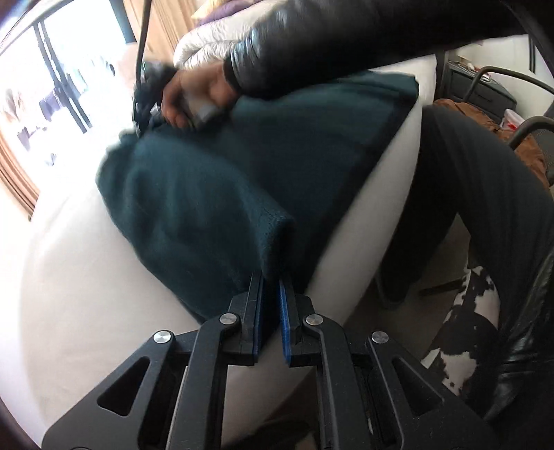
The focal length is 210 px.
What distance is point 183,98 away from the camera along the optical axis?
210 mm

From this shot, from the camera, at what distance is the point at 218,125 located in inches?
9.05

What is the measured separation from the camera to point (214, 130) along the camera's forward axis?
0.734 ft

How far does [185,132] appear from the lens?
0.230 m
